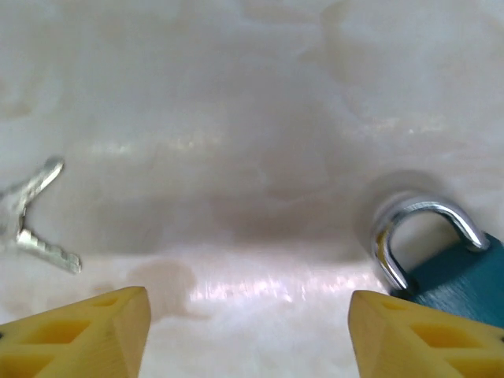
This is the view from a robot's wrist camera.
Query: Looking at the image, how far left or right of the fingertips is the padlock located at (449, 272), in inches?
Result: 2.5 right
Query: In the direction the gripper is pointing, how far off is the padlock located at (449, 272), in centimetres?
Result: 0.9
